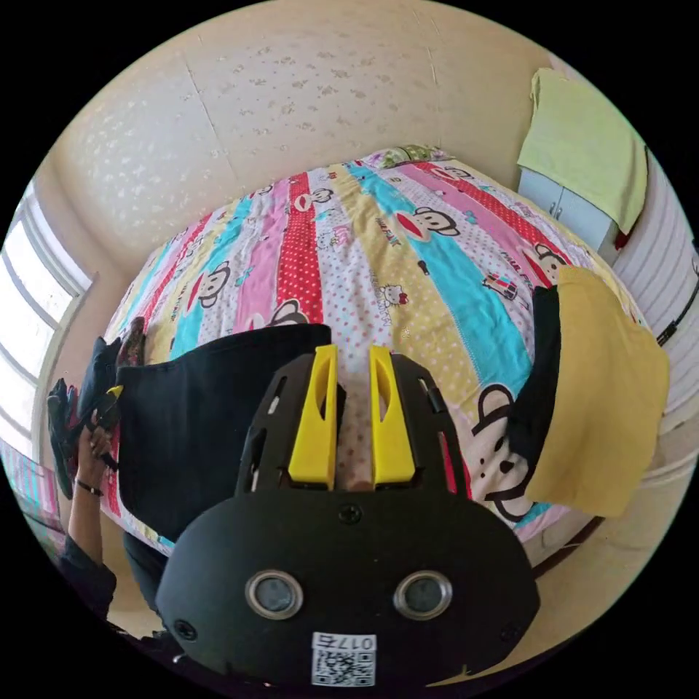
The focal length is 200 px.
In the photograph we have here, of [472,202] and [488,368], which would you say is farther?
[472,202]

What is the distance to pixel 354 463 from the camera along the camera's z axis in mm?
209

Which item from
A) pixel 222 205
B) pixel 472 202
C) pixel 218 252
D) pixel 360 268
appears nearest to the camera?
pixel 360 268

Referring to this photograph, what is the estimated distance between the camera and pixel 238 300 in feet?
1.319

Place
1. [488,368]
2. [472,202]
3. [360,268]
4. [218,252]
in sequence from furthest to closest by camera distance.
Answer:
[218,252] > [472,202] > [360,268] > [488,368]

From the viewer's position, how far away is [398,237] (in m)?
0.392

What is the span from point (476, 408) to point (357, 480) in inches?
6.36

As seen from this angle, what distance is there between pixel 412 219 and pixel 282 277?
343mm

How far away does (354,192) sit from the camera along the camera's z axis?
577 mm

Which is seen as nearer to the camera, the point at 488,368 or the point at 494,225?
the point at 488,368

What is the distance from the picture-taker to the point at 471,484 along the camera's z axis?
0.168 metres

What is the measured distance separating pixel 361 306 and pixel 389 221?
289 millimetres

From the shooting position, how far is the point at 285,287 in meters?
0.383

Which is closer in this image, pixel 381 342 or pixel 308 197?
pixel 381 342

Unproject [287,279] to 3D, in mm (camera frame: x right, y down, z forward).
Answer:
(-123, -154, 391)

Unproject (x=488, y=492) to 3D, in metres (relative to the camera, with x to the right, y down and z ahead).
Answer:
(0.150, 0.147, 0.158)

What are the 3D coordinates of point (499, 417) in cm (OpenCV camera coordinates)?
(18.2, 7.4, 19.8)

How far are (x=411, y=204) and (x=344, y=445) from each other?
0.615 m

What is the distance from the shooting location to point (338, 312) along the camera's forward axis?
319 mm

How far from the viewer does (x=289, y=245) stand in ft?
1.515

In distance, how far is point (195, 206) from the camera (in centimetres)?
80.6

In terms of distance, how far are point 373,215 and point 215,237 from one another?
0.630 meters

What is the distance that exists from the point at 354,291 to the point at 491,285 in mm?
241
